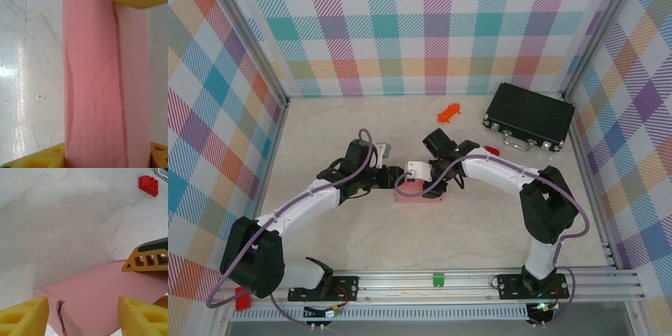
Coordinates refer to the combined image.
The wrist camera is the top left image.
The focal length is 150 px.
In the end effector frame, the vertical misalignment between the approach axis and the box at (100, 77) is 0.049 m up.
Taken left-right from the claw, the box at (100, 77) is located 0.004 m to the left.
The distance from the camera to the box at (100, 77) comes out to 0.067 m.
